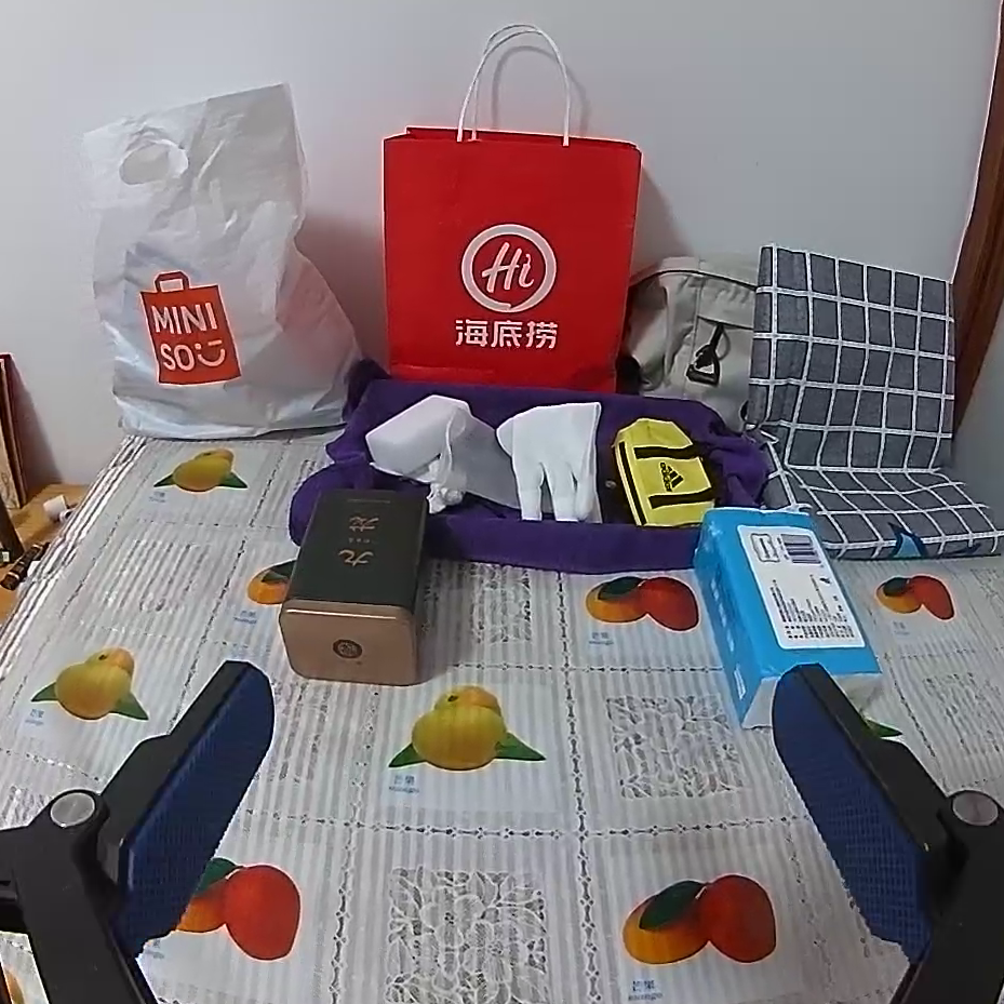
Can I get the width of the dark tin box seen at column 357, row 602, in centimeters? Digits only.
7.8
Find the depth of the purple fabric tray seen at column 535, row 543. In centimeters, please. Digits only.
48.4
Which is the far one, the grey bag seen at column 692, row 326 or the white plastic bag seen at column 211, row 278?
grey bag
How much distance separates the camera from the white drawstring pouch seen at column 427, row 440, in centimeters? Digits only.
54.3
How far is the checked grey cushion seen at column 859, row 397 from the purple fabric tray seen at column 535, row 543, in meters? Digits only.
0.376
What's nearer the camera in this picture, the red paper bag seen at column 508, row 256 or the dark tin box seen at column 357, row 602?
dark tin box
